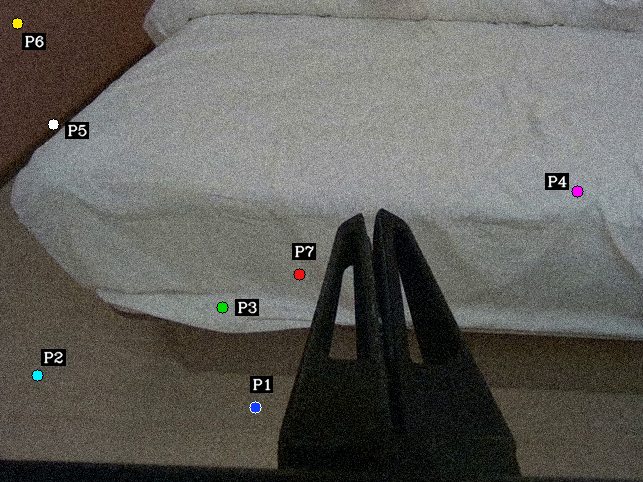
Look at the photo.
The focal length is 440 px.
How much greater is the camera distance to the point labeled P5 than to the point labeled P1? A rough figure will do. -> around 35 in
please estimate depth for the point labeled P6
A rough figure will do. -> around 65 in
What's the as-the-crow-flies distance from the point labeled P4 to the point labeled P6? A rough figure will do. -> around 77 in
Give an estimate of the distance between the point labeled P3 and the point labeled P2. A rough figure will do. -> around 24 in
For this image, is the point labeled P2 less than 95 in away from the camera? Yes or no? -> yes
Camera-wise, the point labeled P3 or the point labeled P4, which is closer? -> the point labeled P4
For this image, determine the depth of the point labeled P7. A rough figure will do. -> around 28 in
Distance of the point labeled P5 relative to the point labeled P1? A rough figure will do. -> around 62 in
